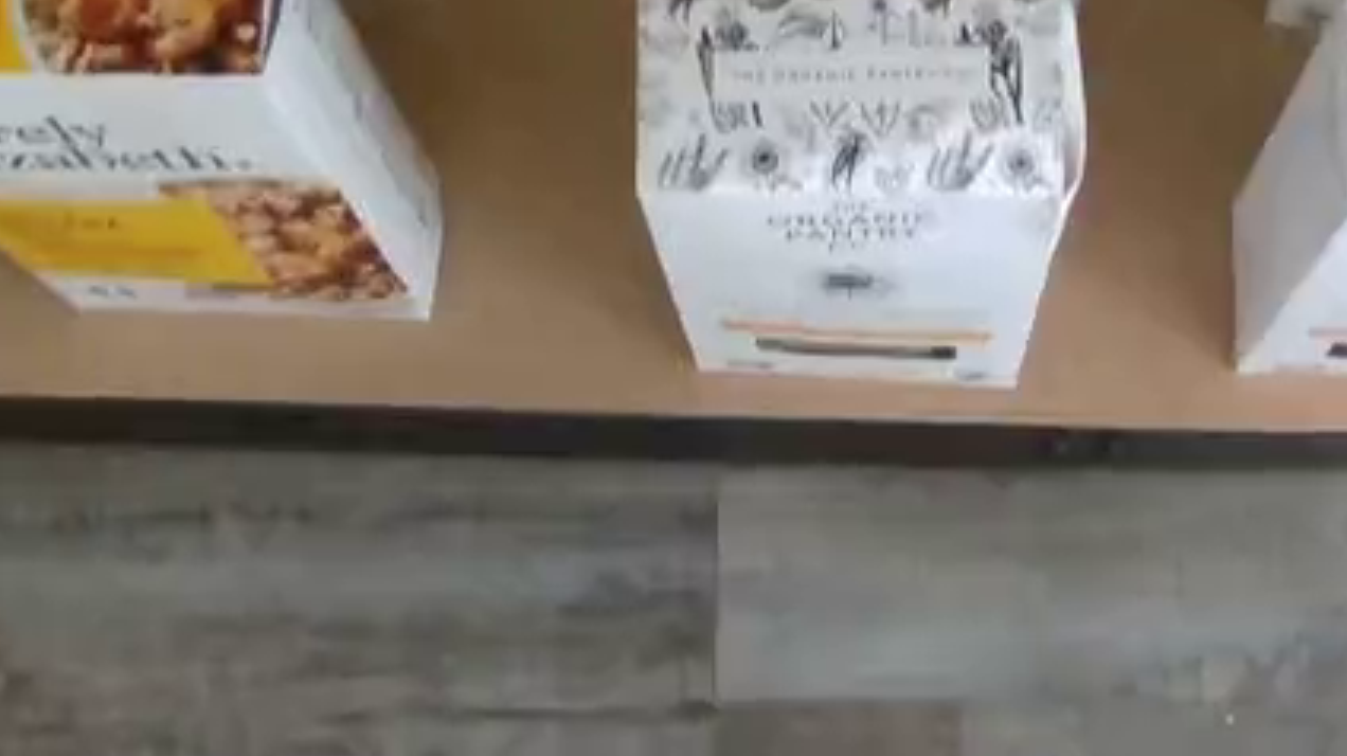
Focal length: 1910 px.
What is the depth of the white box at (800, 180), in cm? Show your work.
Actual size ≈ 12.1 cm
Opposite edges: (638, 174), (1076, 192)
Size in pixels = √((1076 - 638)² + (192 - 174)²) = 438 px
Depth = focal length · actual size / size in pixels = 1910 · 12.1 / 438 = 52.8 cm
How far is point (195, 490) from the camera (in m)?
0.773
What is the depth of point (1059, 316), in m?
0.713
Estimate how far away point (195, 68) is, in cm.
51.1
